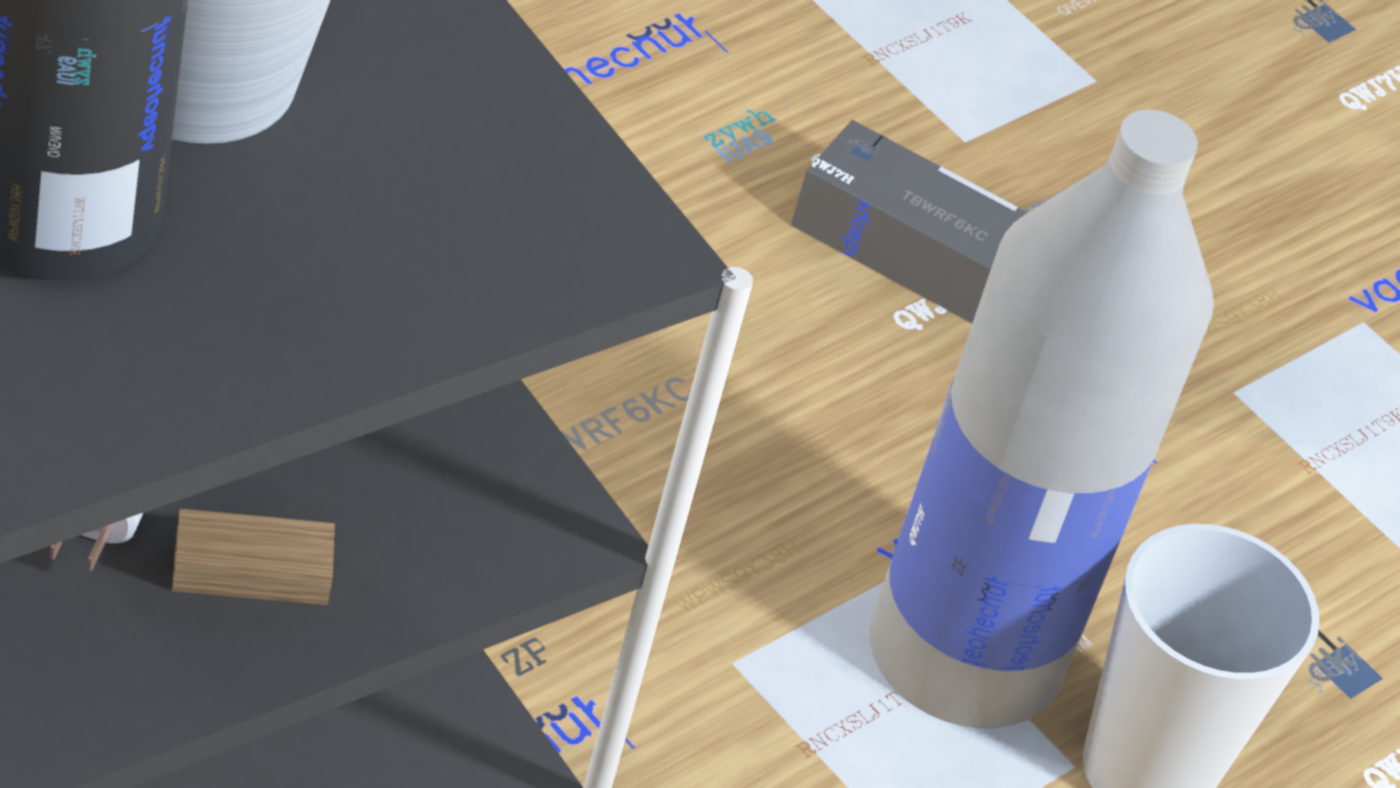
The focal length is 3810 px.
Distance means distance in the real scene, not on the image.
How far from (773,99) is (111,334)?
803 mm

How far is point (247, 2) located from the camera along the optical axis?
113.2 centimetres

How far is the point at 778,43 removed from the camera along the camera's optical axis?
1.92 meters

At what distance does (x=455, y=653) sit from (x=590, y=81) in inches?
26.12

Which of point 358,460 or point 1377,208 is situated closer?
point 358,460

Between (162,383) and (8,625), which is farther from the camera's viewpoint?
(8,625)

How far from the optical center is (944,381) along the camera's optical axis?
1.78 meters

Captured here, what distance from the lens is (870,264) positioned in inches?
71.55

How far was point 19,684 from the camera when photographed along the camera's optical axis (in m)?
1.20

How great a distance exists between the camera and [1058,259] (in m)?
1.47

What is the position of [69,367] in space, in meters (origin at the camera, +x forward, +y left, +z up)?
(1.113, 0.184, 0.008)

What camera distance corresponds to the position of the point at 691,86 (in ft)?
6.18

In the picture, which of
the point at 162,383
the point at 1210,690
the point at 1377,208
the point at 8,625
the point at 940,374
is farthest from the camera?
the point at 1377,208

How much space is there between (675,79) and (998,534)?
1.370ft

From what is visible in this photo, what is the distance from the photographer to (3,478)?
1.08 m

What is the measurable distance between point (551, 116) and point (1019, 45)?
2.504 ft

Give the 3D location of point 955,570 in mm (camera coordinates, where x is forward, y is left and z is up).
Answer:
(1578, -106, -73)
